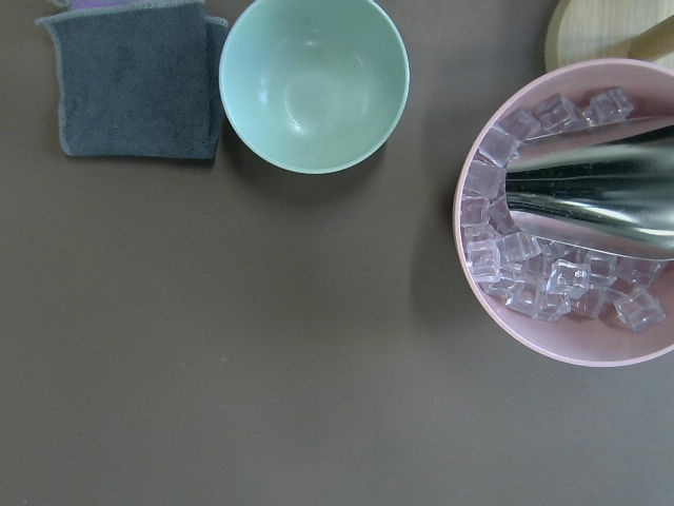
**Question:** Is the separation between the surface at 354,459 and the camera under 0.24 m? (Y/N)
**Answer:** N

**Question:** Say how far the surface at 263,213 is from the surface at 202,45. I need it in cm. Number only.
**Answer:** 14.2

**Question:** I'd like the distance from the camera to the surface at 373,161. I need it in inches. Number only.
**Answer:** 16.0

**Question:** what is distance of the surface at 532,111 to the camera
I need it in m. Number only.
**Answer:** 0.340

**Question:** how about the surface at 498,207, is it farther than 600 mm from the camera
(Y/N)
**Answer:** N

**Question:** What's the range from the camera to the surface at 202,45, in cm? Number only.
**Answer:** 39.1

